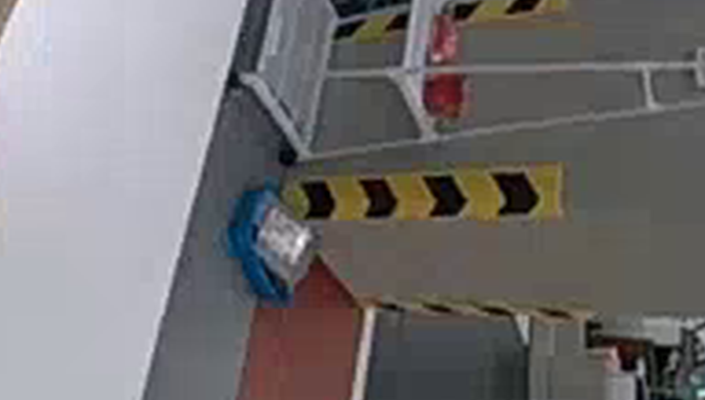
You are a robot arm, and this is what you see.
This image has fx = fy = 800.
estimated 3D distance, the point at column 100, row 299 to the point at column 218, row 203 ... 1.72 m
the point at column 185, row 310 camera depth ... 1.96 m
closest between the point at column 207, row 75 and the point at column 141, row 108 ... the point at column 141, row 108
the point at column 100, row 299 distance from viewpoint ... 0.41 m
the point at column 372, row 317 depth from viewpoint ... 3.30 m
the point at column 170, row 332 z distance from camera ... 1.90 m
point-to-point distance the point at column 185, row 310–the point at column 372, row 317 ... 1.45 m
